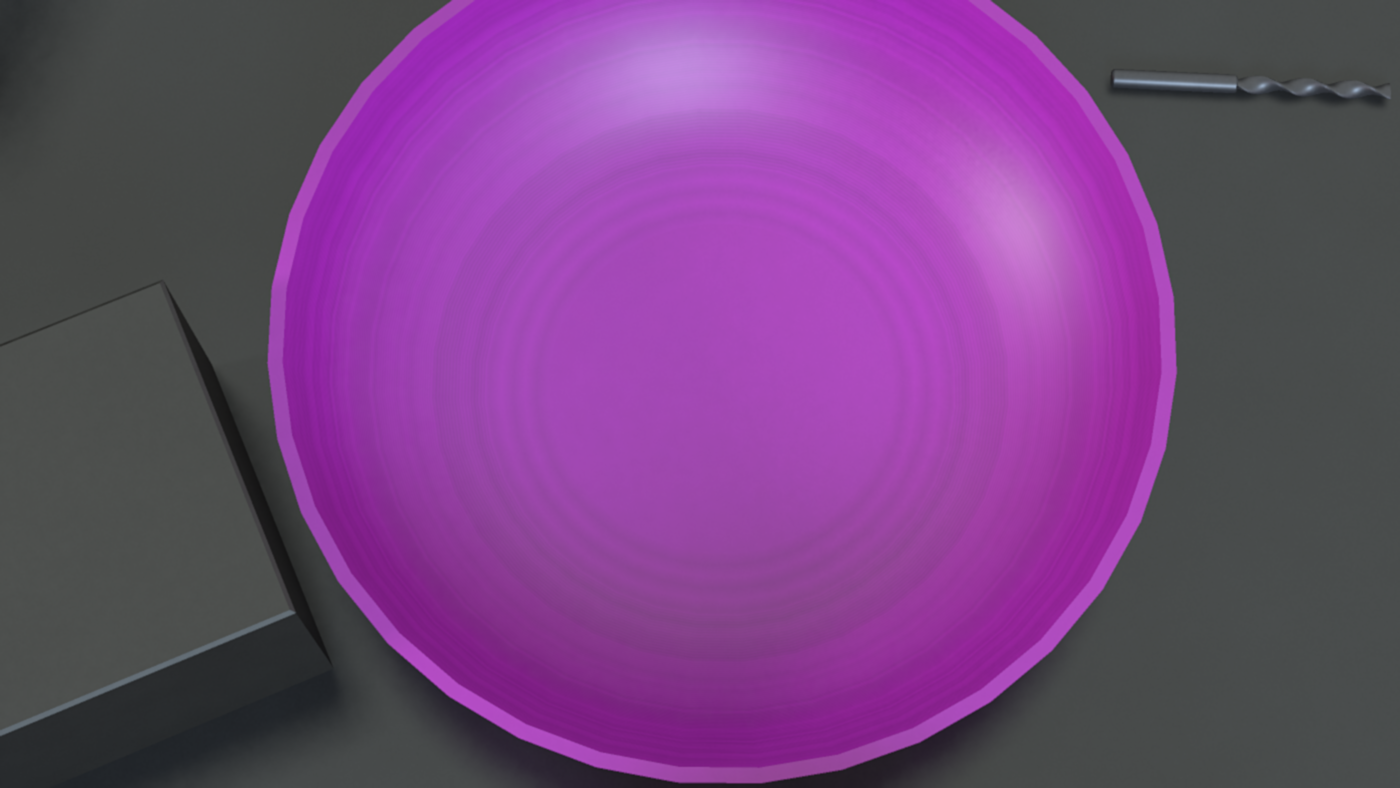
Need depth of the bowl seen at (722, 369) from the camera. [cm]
60.4 cm
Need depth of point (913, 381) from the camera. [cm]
60.3 cm
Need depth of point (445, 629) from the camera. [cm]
56.3 cm
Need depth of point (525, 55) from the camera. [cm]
59.9 cm
